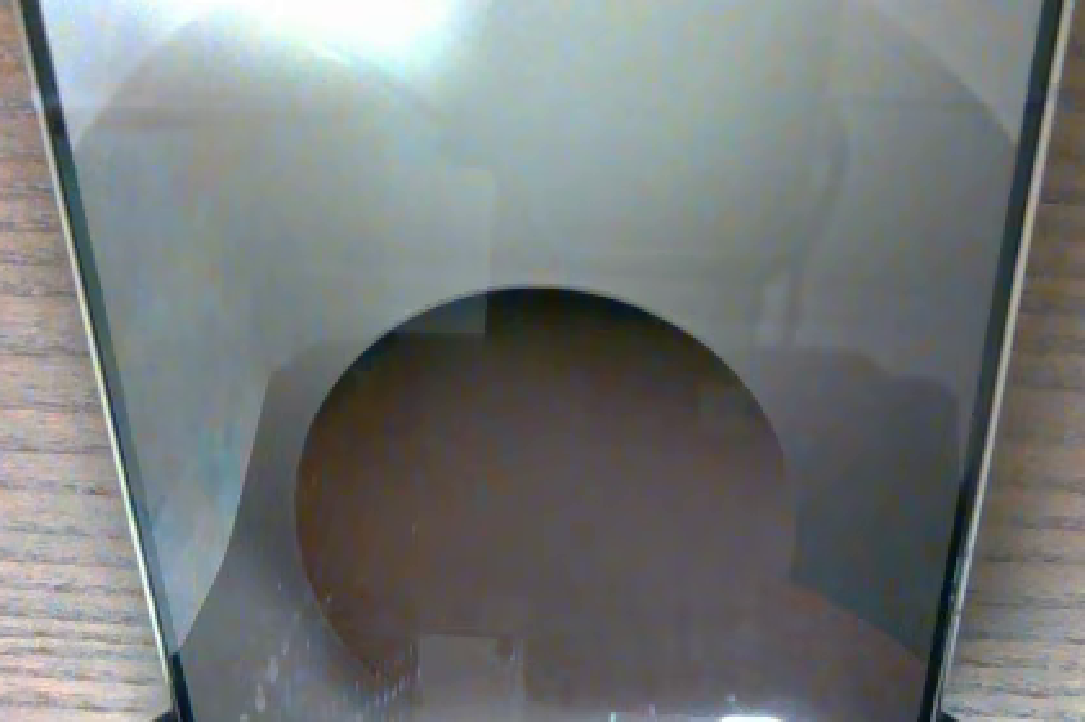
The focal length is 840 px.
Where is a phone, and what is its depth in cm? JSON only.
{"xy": [550, 266], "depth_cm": 7.6}
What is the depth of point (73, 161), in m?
0.072
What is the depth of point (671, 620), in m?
0.089
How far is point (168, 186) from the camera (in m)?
0.073
